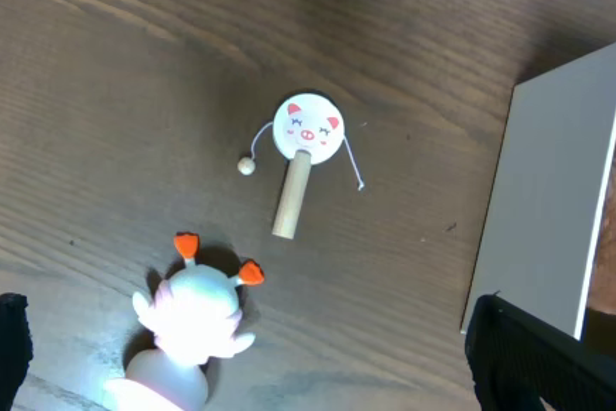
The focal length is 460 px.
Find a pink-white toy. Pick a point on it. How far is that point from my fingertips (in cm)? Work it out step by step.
Where the fingertips would meet: at (238, 319), depth ≈ 9.5 cm
Pink-white toy: at (192, 312), depth ≈ 26.8 cm
Forward = object depth - fingertip depth = 26.8 - 9.5 = 17.3 cm
Right of the fingertips ≈ -2.8 cm
Down from the fingertips ≈ 5.7 cm
Distance = √(forward² + right² + down²) = √(17.3² + (-2.8)² + 5.7²) = 18.4 cm
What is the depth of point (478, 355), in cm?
8.8
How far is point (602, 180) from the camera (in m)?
0.234
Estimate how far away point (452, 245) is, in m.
0.328
